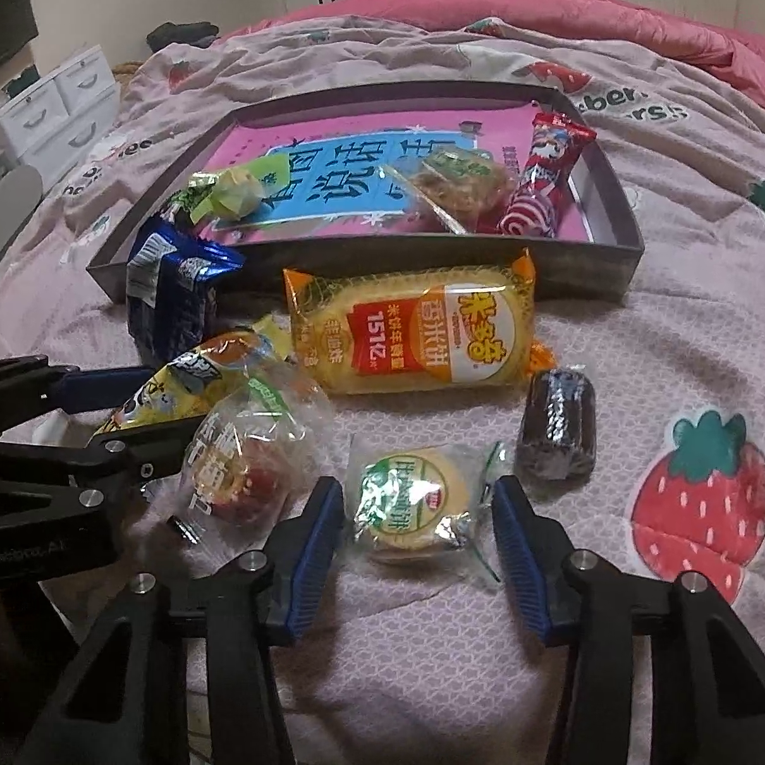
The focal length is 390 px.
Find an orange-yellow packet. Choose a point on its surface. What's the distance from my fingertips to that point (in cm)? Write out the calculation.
Where the fingertips would meet: pixel (422, 492), depth ≈ 12.9 cm
Orange-yellow packet: pixel (440, 327), depth ≈ 13.2 cm
Forward = object depth - fingertip depth = 13.2 - 12.9 = 0.3 cm
Right of the fingertips ≈ 0.6 cm
Down from the fingertips ≈ -5.6 cm
Straight-line distance = √(forward² + right² + down²) = √(0.3² + 0.6² + (-5.6)²) = 5.6 cm
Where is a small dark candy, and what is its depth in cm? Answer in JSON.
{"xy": [556, 446], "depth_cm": 11.1}
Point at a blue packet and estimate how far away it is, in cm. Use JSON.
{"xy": [172, 269], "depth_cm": 13.1}
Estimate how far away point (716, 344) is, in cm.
12.2
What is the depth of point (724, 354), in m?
0.115
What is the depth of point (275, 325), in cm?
16.0
